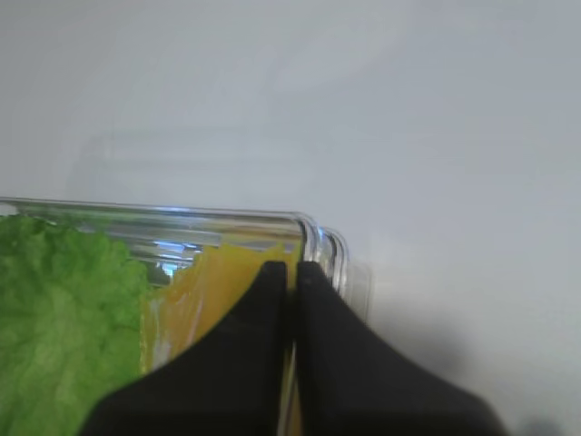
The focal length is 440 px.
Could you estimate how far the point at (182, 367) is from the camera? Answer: The camera is 6.7 cm from the point at (182, 367).
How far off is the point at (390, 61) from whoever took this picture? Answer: I'd estimate 21.6 cm.
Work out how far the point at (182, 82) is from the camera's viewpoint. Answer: 28.3 cm or so.
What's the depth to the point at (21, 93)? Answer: The depth is 37.7 cm.
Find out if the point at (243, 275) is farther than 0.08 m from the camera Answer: yep
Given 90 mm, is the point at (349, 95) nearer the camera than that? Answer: nope
